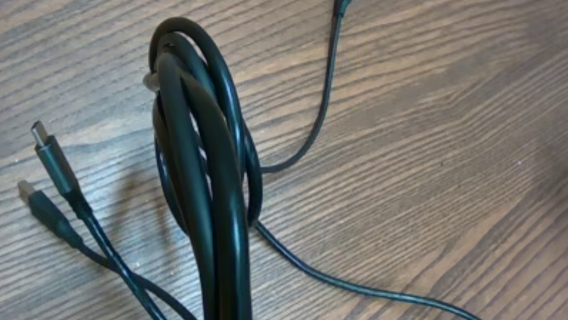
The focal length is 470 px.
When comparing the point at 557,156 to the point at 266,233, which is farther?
the point at 557,156

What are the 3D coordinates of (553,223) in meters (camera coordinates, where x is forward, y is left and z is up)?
(0.358, -0.197, -0.047)

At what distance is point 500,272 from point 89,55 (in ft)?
1.00

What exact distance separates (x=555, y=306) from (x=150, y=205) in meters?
0.29

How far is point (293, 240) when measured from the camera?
0.932 ft

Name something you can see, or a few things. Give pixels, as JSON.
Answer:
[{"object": "thin black plug-ended cables", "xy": [201, 146]}]

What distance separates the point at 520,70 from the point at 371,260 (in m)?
0.21

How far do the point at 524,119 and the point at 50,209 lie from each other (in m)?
0.34

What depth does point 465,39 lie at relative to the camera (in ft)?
1.25

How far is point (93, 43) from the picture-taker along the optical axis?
0.908ft

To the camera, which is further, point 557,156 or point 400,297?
point 557,156

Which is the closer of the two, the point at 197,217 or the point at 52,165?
the point at 197,217

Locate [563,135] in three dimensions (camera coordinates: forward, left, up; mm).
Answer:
(387, -217, 19)

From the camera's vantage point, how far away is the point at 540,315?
0.33 meters

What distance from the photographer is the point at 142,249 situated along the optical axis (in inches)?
9.89

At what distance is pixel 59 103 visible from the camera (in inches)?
10.19

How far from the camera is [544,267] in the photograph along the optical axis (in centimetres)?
34.4

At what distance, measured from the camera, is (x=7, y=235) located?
0.23 metres
